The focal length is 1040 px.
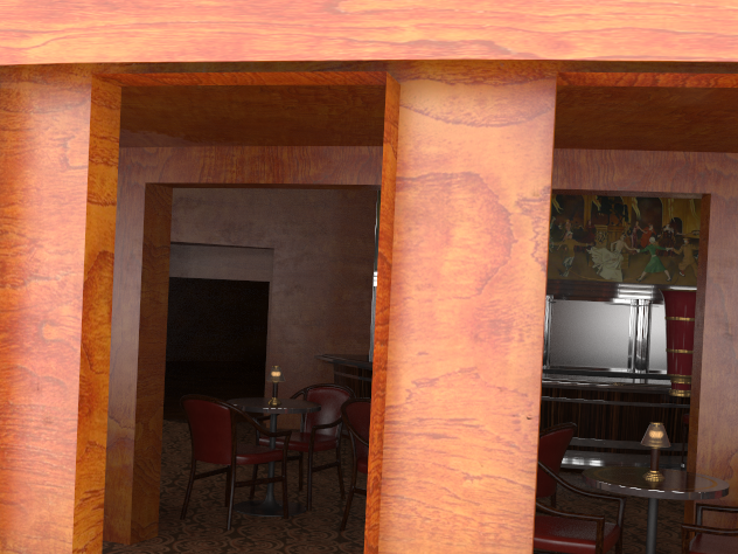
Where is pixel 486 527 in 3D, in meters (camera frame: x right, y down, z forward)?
(0.31, 0.67, 2.73)

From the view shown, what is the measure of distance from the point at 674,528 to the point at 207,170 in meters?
3.92

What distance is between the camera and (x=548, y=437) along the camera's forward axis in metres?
5.67

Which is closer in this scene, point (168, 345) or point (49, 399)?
point (49, 399)

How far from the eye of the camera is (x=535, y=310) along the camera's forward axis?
2.72m

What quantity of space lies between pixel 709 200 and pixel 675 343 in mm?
2384

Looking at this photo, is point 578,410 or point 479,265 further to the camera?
point 578,410

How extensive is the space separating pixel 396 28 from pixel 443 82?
0.25 meters

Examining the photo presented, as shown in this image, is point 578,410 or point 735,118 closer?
point 735,118

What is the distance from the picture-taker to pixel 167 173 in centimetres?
581

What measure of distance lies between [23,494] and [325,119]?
7.27ft

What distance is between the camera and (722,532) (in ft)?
13.9

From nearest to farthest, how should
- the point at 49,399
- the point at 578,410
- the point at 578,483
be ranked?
the point at 49,399, the point at 578,483, the point at 578,410

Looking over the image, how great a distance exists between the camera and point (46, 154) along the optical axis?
3.11 metres

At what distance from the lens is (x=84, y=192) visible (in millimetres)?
3065

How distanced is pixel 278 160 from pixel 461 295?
9.74 ft

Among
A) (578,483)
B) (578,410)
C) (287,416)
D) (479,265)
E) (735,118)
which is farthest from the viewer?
(287,416)

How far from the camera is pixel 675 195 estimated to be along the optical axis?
205 inches

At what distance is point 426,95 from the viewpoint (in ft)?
9.19

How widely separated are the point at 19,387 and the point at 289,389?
11.1 meters

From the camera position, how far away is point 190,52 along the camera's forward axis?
2.74 m

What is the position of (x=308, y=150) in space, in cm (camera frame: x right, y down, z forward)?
(-32, -67, 551)

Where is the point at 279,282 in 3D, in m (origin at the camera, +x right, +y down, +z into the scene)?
(-1.22, 0.07, 14.14)
